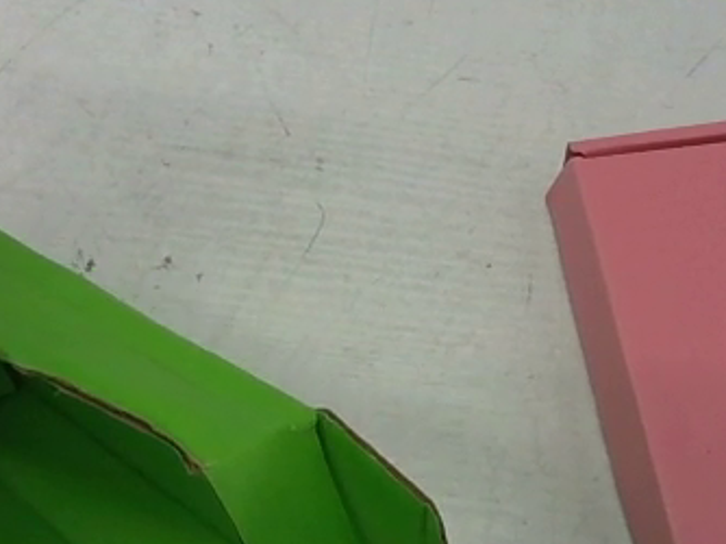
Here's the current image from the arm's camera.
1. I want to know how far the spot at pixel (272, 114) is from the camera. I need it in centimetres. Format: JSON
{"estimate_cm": 29.3}
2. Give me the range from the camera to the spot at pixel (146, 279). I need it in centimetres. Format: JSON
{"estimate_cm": 26.5}
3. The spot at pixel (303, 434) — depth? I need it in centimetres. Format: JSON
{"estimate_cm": 13.0}
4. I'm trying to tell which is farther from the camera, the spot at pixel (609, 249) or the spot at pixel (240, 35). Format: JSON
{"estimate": "spot at pixel (240, 35)"}
